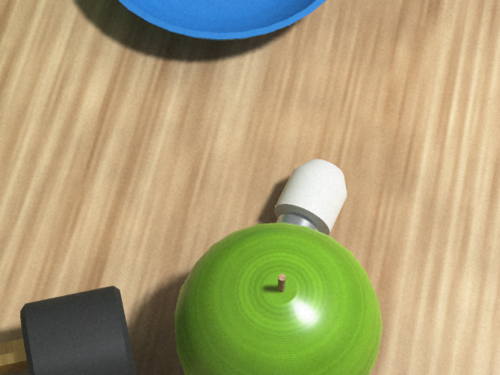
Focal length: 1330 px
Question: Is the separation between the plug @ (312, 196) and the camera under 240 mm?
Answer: no

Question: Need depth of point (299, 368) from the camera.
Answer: 446 mm

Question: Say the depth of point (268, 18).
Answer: 571 mm

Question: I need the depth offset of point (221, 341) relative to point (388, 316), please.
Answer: -70 mm

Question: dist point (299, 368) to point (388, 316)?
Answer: 83 mm

